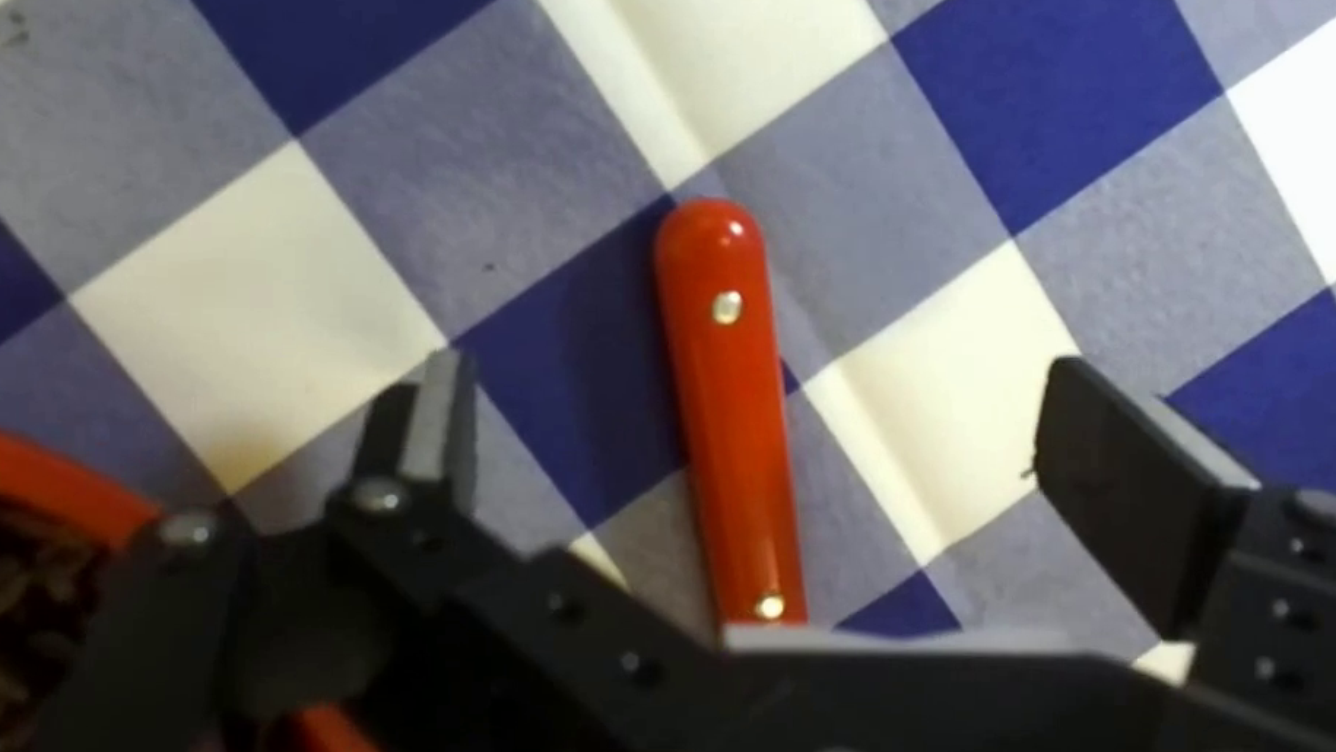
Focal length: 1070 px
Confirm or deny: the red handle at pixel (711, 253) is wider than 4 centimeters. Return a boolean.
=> false
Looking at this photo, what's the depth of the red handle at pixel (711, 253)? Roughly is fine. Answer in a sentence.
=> Looking through the camera, the red handle at pixel (711, 253) is about 17 centimeters away.
